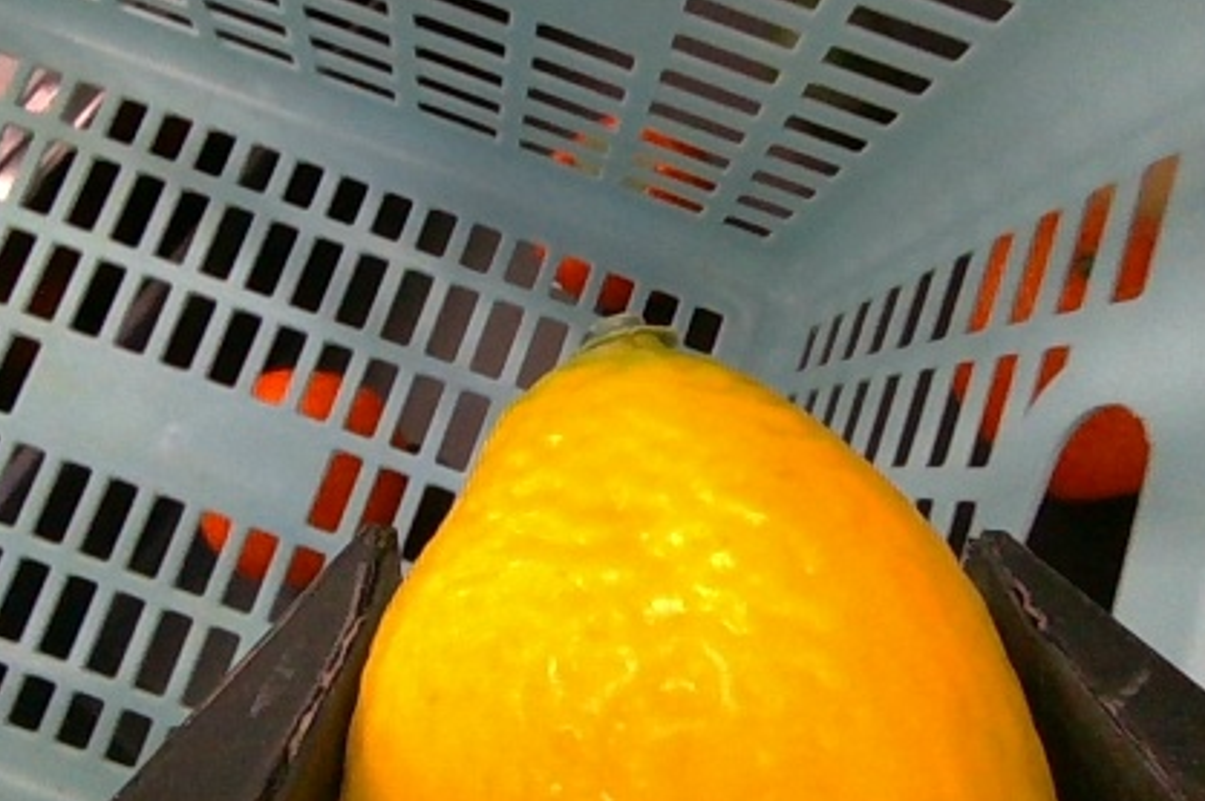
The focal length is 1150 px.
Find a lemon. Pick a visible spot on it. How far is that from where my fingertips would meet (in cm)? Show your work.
Where the fingertips would meet: pixel (675, 574), depth ≈ 10.0 cm
Lemon: pixel (701, 739), depth ≈ 6.6 cm
Forward = object depth - fingertip depth = 6.6 - 10.0 = -3.4 cm
Right of the fingertips ≈ -0.1 cm
Down from the fingertips ≈ 0.2 cm
Straight-line distance = sqrt(forward^2 + right^2 + down^2) = sqrt((-3.4)^2 + (-0.1)^2 + 0.2^2) = 3.4 cm
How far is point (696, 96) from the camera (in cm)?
26.3
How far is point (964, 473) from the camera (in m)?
0.213
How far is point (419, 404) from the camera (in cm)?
32.5
